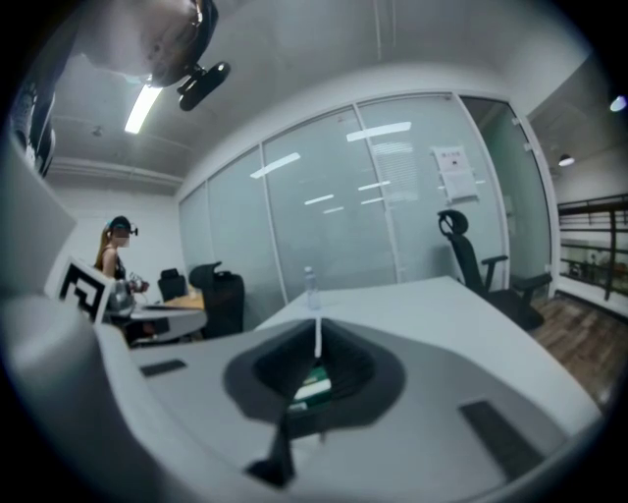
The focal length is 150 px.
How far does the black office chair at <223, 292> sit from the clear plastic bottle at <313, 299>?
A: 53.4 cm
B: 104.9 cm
A
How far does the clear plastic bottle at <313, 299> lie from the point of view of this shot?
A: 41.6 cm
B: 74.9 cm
B
